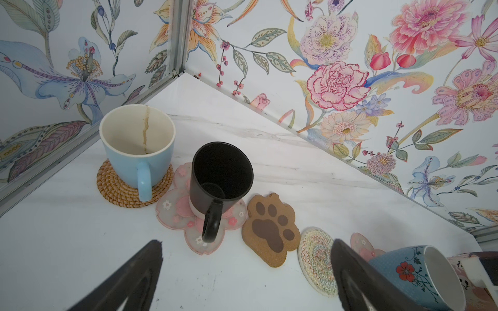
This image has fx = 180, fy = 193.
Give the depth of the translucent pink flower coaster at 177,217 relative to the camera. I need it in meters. 0.28 m
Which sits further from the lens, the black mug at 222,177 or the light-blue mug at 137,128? The black mug
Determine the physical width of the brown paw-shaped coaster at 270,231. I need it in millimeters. 112 mm
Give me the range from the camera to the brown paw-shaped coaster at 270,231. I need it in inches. 13 in
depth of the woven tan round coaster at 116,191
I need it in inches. 10 in
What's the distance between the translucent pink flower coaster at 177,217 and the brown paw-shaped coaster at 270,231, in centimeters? 17 cm
